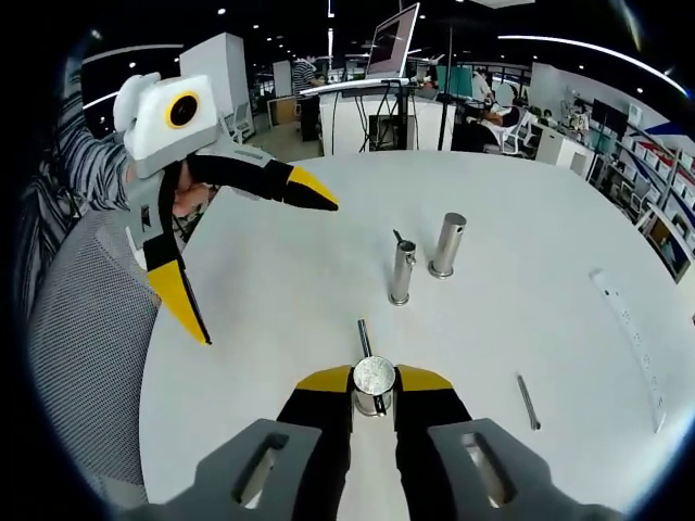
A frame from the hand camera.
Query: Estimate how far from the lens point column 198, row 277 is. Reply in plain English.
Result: Point column 198, row 277 lies at roughly 23.0 centimeters from the camera.
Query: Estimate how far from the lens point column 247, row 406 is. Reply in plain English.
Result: Point column 247, row 406 lies at roughly 13.5 centimeters from the camera.
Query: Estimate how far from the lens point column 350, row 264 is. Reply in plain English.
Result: Point column 350, row 264 lies at roughly 23.8 centimeters from the camera.
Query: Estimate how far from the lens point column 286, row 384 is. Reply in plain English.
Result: Point column 286, row 384 lies at roughly 15.1 centimeters from the camera.
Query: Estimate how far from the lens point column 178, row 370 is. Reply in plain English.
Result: Point column 178, row 370 lies at roughly 14.7 centimeters from the camera.
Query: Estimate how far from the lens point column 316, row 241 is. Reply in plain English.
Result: Point column 316, row 241 lies at roughly 26.6 centimeters from the camera.
